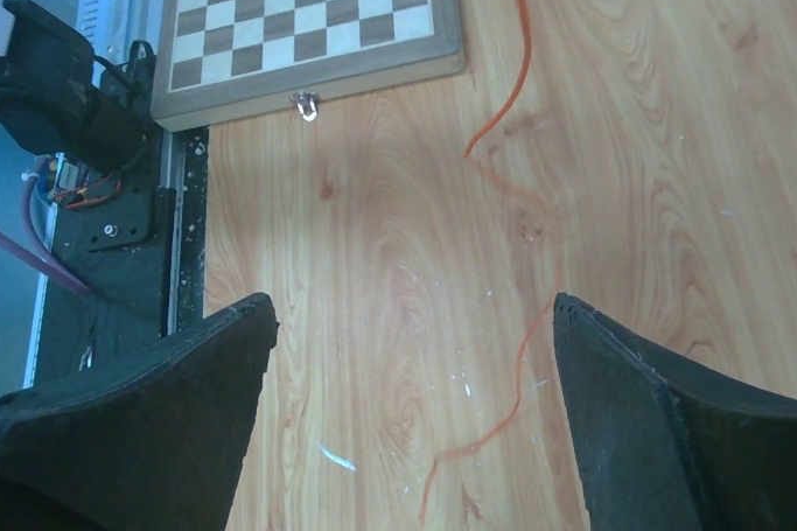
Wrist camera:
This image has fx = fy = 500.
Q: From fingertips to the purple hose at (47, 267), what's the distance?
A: 41.3 centimetres
